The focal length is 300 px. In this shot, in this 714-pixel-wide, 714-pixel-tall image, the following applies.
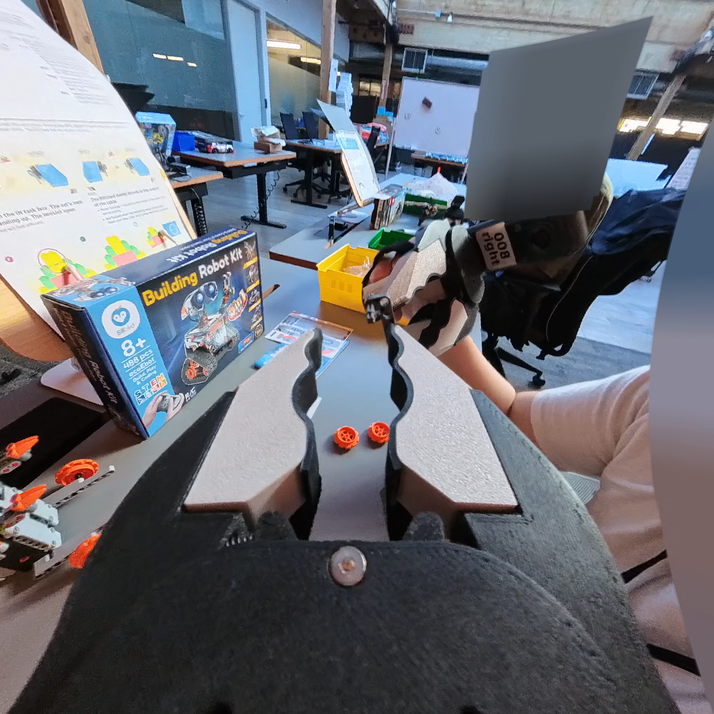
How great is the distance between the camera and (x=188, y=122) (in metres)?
4.644

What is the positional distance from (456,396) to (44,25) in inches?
29.29

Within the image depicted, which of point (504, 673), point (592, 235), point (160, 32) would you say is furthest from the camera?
point (160, 32)

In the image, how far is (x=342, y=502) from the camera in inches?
16.08

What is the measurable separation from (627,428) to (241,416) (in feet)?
1.306

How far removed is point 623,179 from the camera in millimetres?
3189

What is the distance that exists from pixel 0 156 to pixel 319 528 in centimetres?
56.5

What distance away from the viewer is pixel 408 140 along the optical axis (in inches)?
138.30

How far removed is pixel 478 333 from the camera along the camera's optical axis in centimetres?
79.8

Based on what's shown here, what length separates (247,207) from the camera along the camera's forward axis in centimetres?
404.2

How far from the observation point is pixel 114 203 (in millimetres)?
444

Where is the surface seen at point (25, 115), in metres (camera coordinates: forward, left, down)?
(0.356, 0.393, -0.287)

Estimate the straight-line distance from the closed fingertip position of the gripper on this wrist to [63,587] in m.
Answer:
0.420

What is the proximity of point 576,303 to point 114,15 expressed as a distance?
219.17 inches

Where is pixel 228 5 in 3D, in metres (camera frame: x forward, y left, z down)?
(4.694, 2.013, -5.503)

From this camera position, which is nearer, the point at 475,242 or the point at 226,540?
the point at 226,540

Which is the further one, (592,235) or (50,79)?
(592,235)

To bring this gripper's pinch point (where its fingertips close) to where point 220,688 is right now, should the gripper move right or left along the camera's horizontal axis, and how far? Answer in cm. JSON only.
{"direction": "left", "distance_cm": 1.7}

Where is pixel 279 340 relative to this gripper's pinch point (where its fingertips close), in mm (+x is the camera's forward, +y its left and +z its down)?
(518, 173, -22)

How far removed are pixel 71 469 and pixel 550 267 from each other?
139.7 cm

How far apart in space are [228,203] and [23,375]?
3.451 metres

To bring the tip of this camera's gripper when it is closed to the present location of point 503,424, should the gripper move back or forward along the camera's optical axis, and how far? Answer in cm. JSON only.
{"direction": "back", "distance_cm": 7.1}

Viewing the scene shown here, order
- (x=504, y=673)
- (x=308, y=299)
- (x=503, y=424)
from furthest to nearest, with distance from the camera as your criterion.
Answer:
(x=308, y=299), (x=503, y=424), (x=504, y=673)

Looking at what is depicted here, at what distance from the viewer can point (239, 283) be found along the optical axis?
54.0 cm

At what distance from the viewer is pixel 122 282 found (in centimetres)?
35.6

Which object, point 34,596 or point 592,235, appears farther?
point 592,235

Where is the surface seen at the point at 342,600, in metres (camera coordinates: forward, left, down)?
(0.046, 0.002, 0.038)
